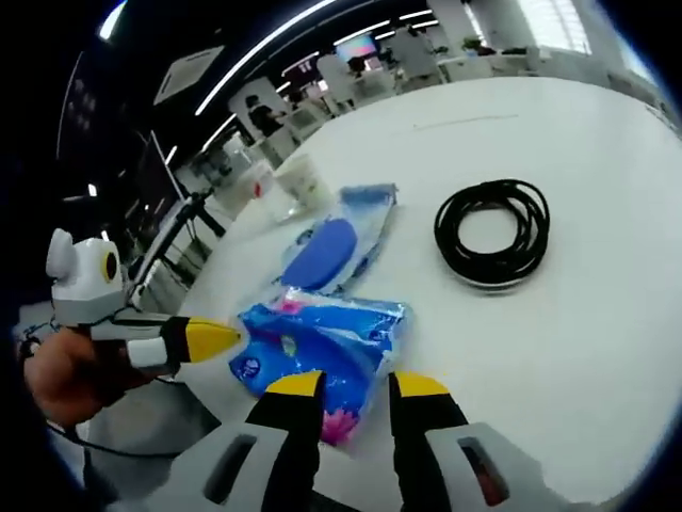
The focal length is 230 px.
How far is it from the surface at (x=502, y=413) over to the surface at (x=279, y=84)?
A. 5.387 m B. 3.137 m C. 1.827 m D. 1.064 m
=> A
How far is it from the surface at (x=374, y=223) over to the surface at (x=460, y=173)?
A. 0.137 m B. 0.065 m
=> A
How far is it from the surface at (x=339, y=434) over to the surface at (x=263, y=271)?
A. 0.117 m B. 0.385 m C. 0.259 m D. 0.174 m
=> C
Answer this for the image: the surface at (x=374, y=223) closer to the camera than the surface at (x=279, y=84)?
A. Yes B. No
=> A
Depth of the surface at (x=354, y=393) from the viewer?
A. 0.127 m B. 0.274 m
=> A
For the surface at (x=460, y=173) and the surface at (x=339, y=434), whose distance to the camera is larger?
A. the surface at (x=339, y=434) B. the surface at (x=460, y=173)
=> B
